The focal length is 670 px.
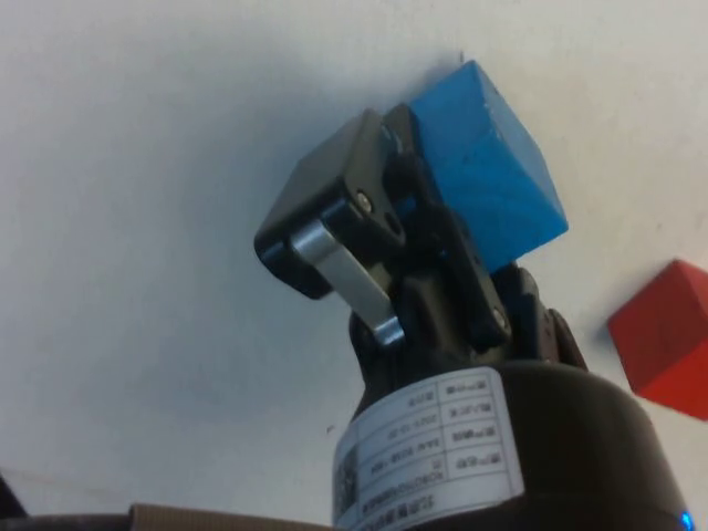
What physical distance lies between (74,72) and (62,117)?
0.02 metres

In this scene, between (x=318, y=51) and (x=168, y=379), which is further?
(x=168, y=379)

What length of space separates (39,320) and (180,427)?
0.11 meters

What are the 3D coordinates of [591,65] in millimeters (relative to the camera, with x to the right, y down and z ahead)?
(90, -81, 259)

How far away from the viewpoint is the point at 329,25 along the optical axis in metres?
0.25

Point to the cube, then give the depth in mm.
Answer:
[488,177], 224 mm

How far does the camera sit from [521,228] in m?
0.23

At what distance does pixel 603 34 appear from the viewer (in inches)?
9.88

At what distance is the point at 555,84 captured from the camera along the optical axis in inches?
10.41

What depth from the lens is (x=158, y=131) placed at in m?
0.28

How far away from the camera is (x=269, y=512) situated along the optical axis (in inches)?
19.53

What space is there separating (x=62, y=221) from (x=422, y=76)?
0.18 m

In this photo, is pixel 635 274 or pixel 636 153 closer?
pixel 636 153

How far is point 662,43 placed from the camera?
9.94 inches

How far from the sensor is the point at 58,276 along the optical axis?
0.34 meters

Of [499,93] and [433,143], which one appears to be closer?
[433,143]

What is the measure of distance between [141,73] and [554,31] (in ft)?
0.52

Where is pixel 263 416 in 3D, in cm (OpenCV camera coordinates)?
(-5.7, 8.6, 41.8)
